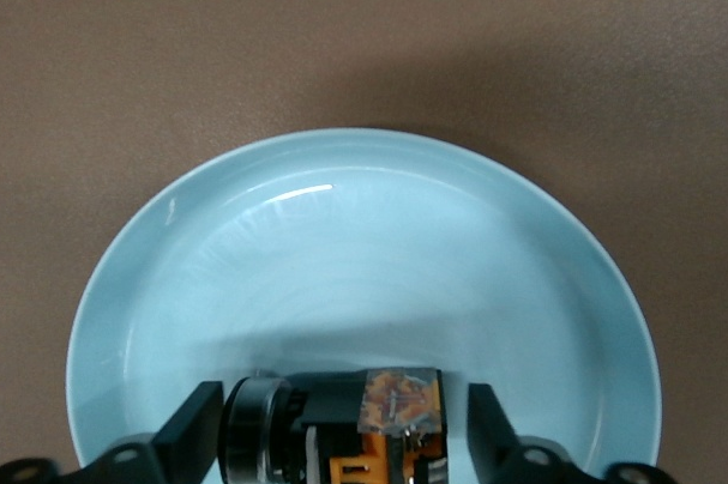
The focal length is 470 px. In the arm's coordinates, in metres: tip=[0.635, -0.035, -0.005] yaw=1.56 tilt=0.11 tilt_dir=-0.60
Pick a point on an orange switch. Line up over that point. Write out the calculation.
Orange switch: at (379, 440)
Where the gripper would land: (345, 413)
Error right in the image: about 0.014 m
Error up in the image: about 0.012 m (measured parallel to the ground, though from here the point appears below the landing spot)
Image right, in the arm's axes = (cos(yaw), sin(yaw)) = (cos(1.56), sin(1.56)) = (0.011, 1.000)
Image up, in the arm's axes = (-sin(yaw), cos(yaw)) = (-1.000, 0.011)
Move = error right * image right + error up * image up = 0.014 * (0.011, 1.000) + 0.012 * (-1.000, 0.011) = (-0.012, 0.014) m
Goal = tip + move = (0.635, -0.035) + (-0.012, 0.014) = (0.623, -0.021) m
Distance to move = sqrt((-0.012)^2 + 0.014^2) = 0.018 m
Lined up before moving (within 0.02 m)? 0.018 < 0.02, so yes
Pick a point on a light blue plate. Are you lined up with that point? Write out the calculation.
Light blue plate: at (347, 183)
Where the gripper would land: (345, 413)
Error right in the image: about 0.004 m
Error up in the image: about 0.081 m
Image right, in the arm's axes = (cos(yaw), sin(yaw)) = (cos(1.56), sin(1.56)) = (0.011, 1.000)
Image up, in the arm's axes = (-sin(yaw), cos(yaw)) = (-1.000, 0.011)
Move = error right * image right + error up * image up = 0.004 * (0.011, 1.000) + 0.081 * (-1.000, 0.011) = (-0.081, 0.005) m
Goal = tip + move = (0.635, -0.035) + (-0.081, 0.005) = (0.554, -0.030) m
Distance to move = sqrt((-0.081)^2 + 0.005^2) = 0.081 m
Lined up (within 0.02 m)? 0.081 >= 0.02, so no
